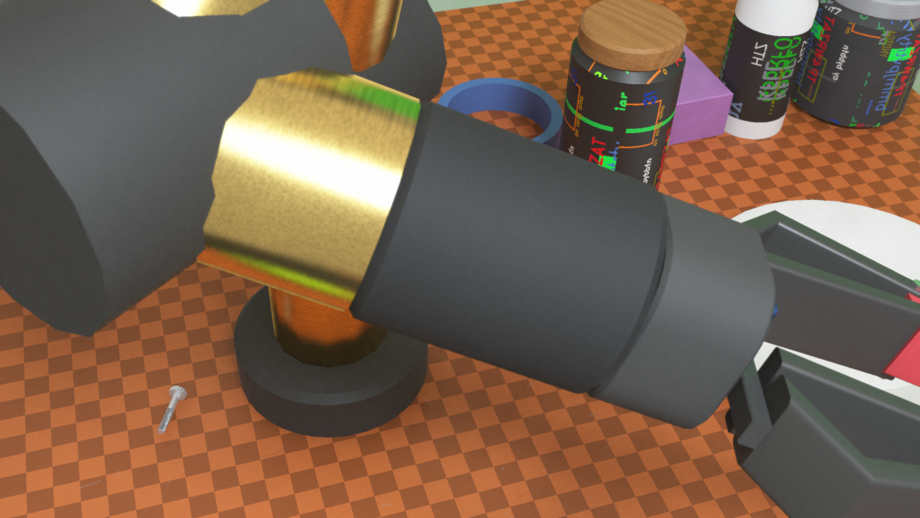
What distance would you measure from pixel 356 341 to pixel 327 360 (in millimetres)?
19

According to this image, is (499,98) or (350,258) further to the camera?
(499,98)

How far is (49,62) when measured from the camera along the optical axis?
0.747ft

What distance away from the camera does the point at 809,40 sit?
0.77 metres

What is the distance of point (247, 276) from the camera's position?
10.94 inches

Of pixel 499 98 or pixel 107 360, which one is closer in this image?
pixel 107 360

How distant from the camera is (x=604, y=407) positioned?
576 mm

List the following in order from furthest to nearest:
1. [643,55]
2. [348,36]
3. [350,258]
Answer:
[643,55] → [348,36] → [350,258]

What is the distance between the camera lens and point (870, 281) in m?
0.35

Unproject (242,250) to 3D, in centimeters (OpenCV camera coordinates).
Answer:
(-5.6, -0.2, 26.2)

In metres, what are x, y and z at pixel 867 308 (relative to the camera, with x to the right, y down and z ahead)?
(0.130, 0.016, 0.328)

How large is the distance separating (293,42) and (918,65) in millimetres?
628

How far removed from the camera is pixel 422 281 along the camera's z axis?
0.26m

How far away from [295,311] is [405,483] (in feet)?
0.35

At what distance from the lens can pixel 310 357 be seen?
541mm

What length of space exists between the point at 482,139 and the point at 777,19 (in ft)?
1.63

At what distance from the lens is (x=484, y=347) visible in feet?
0.91

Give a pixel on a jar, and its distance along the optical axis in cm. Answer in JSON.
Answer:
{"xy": [624, 86], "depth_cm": 58.9}
